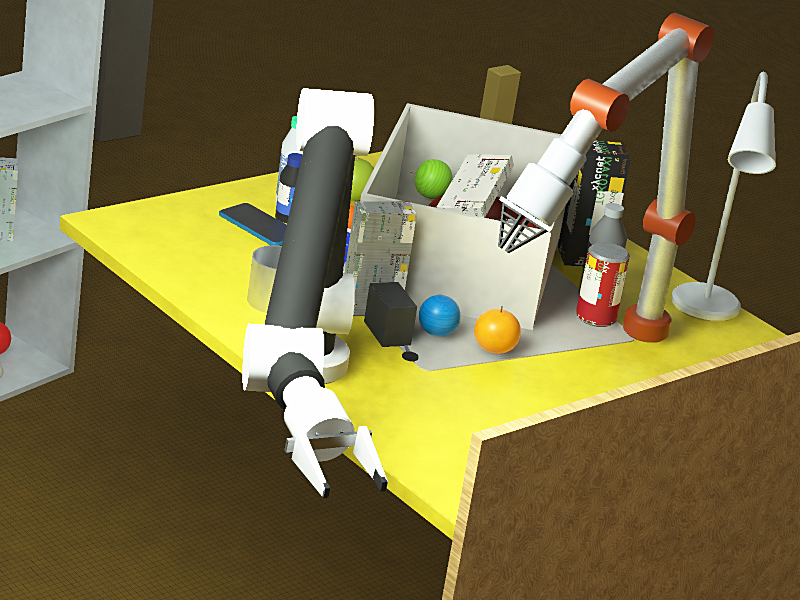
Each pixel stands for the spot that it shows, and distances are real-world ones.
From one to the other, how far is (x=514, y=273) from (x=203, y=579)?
1025 millimetres

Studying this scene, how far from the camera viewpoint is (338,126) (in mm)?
3138

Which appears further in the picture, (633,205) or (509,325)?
(633,205)

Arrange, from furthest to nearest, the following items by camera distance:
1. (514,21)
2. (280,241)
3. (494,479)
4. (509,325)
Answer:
(514,21) → (280,241) → (509,325) → (494,479)

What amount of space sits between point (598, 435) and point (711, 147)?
11.195 ft

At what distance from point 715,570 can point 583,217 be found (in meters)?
0.645

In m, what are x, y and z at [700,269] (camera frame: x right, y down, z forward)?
(0.759, -0.077, 5.610)

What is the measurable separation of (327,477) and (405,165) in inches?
35.26

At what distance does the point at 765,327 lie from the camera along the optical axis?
11.882ft

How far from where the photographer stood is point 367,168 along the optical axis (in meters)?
3.799

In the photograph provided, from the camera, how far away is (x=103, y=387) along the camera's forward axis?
4684 millimetres

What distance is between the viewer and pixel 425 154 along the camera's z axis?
12.550 ft

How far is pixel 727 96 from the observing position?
22.027ft

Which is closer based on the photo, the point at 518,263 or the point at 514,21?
the point at 518,263

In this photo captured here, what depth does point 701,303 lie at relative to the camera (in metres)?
3.626

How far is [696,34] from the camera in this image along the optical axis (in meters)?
3.215

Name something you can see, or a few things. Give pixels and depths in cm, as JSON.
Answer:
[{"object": "box", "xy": [390, 314], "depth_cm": 334.9}]

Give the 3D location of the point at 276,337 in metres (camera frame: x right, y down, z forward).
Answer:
(-0.164, 0.050, 2.947)
